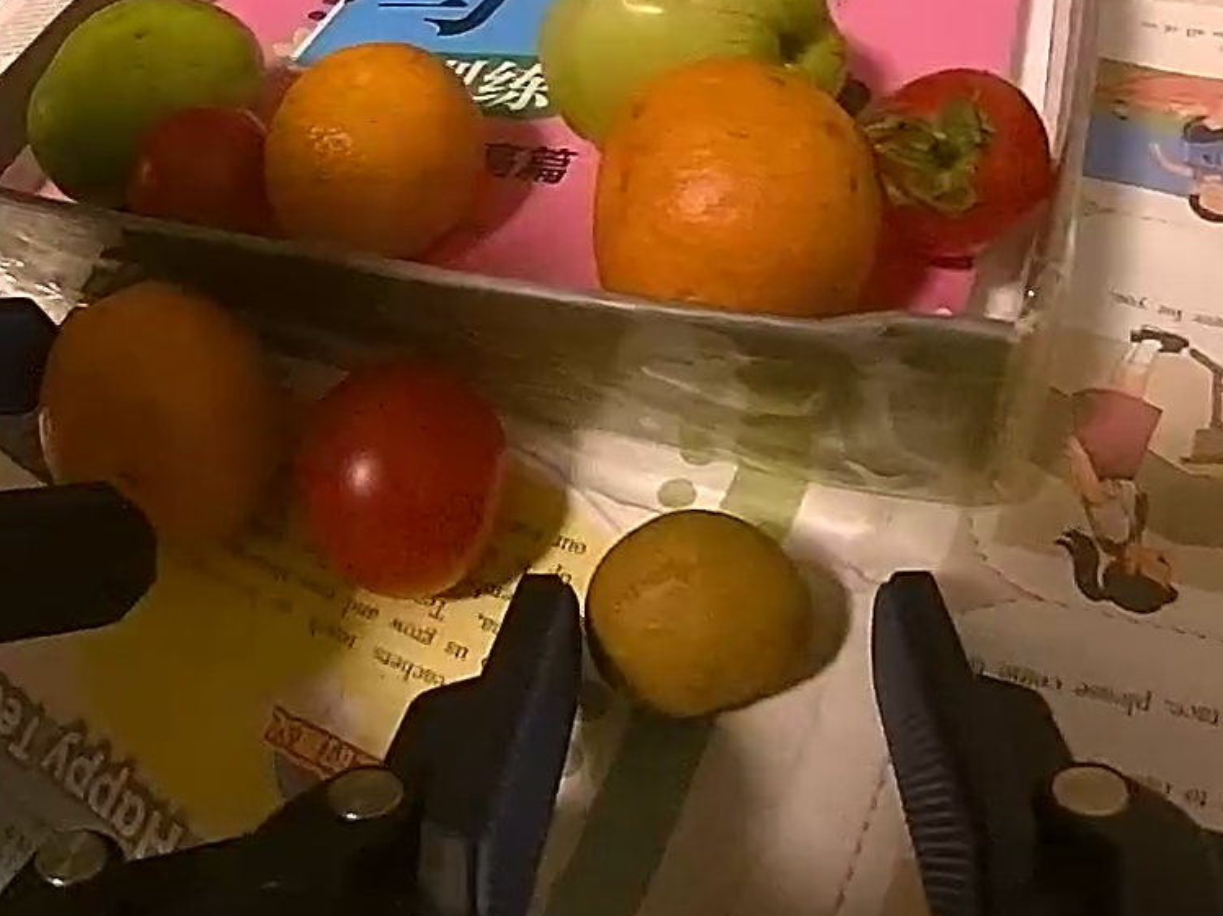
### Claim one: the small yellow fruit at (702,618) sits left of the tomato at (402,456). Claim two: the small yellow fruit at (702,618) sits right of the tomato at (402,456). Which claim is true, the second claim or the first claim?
the second claim

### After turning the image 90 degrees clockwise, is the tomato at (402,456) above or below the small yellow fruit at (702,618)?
above

